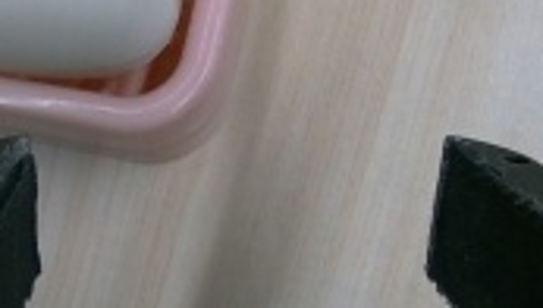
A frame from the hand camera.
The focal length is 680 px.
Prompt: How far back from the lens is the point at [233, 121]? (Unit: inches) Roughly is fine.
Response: 7 inches

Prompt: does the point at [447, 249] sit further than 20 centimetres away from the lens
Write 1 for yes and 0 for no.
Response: 0

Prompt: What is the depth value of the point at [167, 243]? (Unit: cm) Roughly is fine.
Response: 17 centimetres

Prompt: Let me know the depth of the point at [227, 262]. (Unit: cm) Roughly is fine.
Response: 17 centimetres

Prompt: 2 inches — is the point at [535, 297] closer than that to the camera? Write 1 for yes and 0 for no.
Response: 0

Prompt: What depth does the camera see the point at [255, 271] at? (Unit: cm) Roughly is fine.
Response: 17 centimetres

